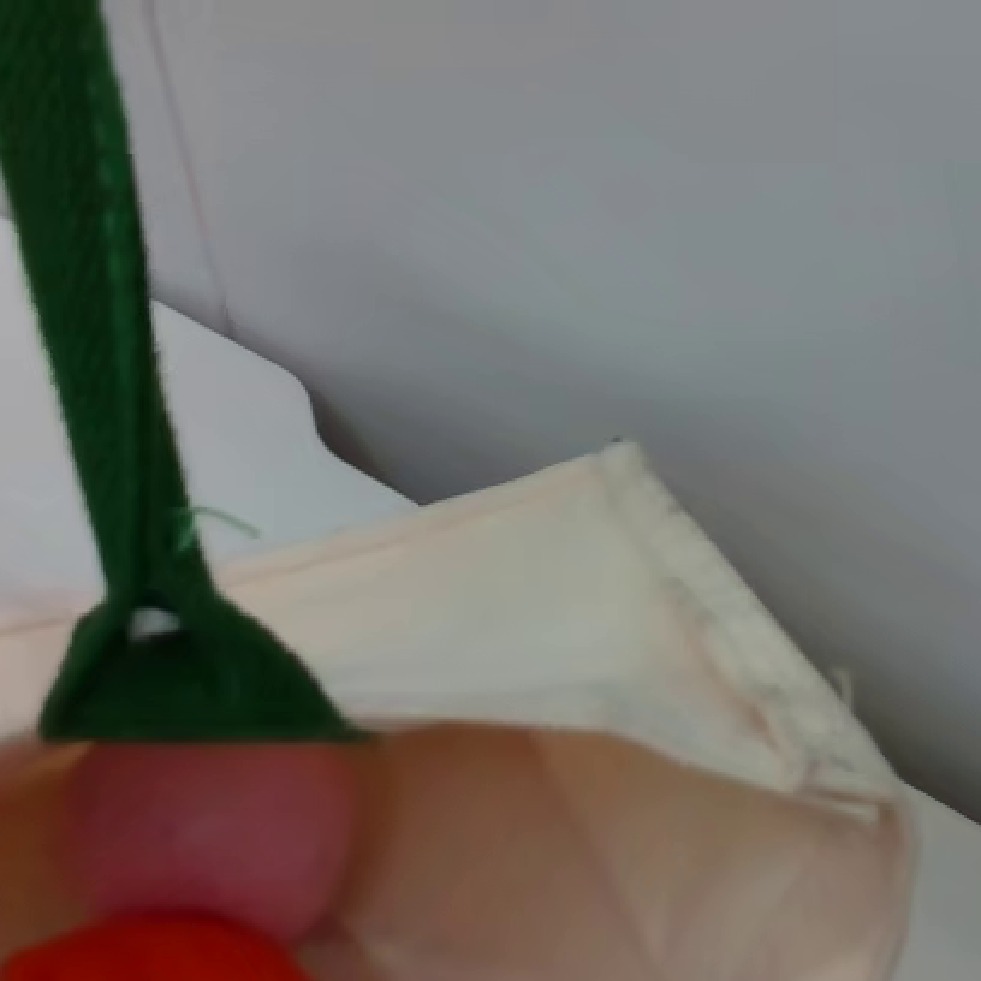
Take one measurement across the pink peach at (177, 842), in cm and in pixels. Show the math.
Physical size ≈ 6.6 cm
Opposite edges: (68, 842), (352, 842)
Size in the image = 352 - 68 = 284 px
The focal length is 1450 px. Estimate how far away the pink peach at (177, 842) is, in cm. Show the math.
Depth = focal length * physical size / size in the image = 1450 * 6.6 / 284 = 33.7 cm
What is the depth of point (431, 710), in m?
0.375
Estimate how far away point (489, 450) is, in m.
0.479
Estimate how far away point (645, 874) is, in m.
0.354
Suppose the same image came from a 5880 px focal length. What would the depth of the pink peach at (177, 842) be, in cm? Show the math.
Depth = focal length * physical size / size in the image = 5880 * 6.6 / 284 = 136.6 cm
